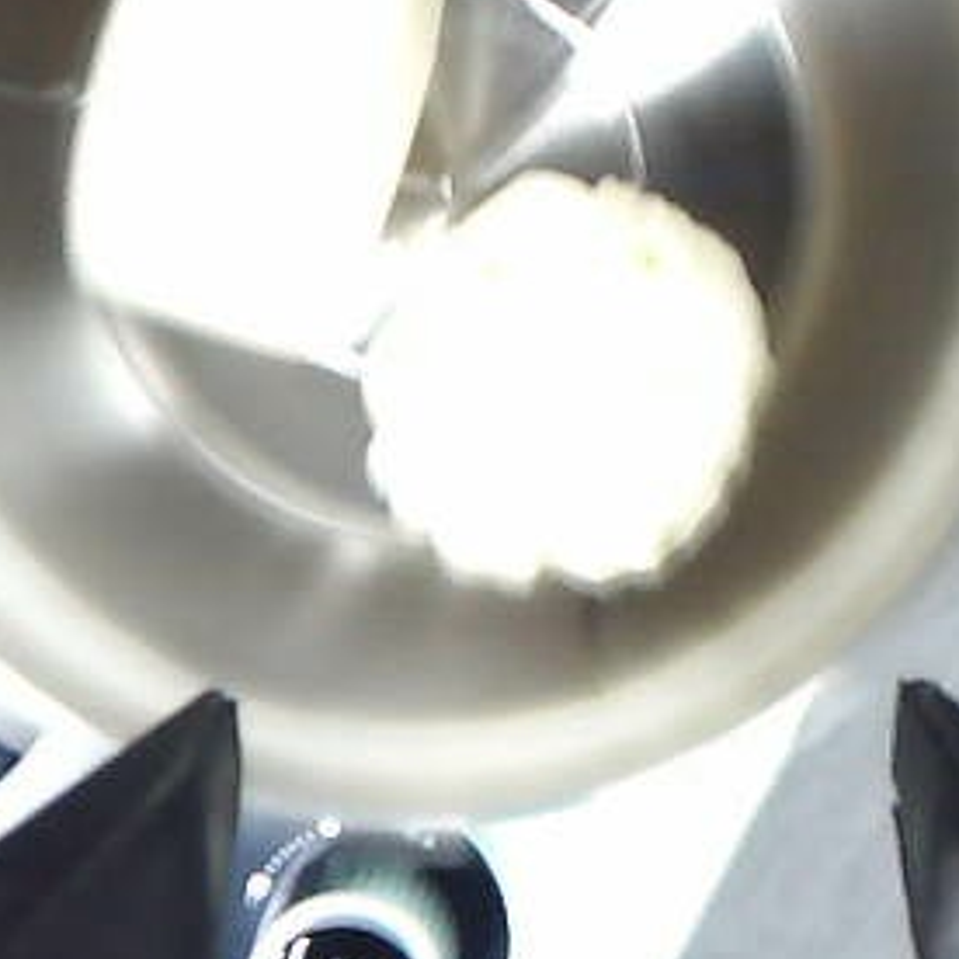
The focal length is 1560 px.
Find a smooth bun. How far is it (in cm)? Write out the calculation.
Position in the image: (251, 95)
Endpoints: (96, 44), (414, 135)
Apparent size = sqrt((414 - 96)^2 + (135 - 44)^2) = 331 px
Actual size ≈ 3.9 cm
Distance = focal length * actual size / apparent size = 1560 * 3.9 / 331 = 18.4 cm
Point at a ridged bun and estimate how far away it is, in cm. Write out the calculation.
Position in the image: (568, 380)
Endpoints: (508, 590), (618, 184)
Apparent size = sqrt((618 - 508)^2 + (590 - 184)^2) = 421 px
Actual size ≈ 5.4 cm
Distance = focal length * actual size / apparent size = 1560 * 5.4 / 421 = 20.0 cm
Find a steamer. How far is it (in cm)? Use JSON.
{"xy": [880, 505], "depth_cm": 18.1}
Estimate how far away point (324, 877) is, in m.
0.258
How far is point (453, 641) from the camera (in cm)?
19.7
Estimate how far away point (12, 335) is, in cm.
19.9
